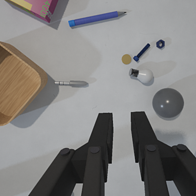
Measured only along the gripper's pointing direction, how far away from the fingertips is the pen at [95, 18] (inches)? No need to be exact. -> approximately 9 inches
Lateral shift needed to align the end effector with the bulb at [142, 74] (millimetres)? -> 47 millimetres right
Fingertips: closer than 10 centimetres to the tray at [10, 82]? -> no
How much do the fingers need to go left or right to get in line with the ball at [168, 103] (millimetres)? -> 96 millimetres right
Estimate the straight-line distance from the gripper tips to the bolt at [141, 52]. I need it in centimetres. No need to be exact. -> approximately 24 centimetres
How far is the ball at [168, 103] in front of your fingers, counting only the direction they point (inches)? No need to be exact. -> approximately 7 inches
